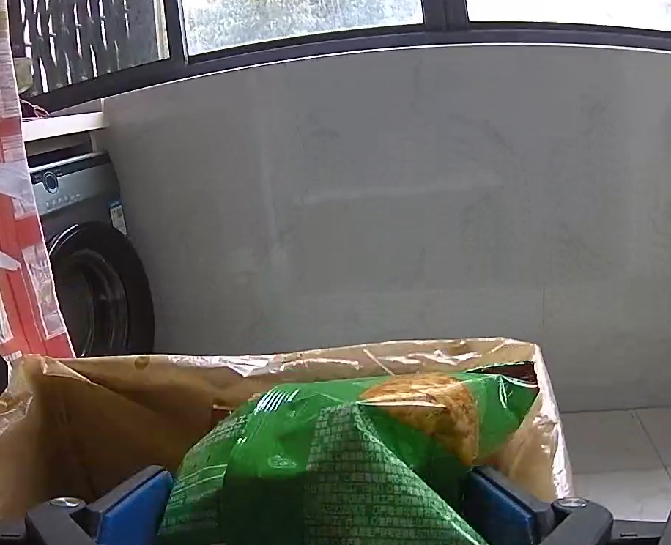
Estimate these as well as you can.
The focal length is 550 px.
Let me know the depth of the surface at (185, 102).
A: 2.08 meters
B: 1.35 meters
B
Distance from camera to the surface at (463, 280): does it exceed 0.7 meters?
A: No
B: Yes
B
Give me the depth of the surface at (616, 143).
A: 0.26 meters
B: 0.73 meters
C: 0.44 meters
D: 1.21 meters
D
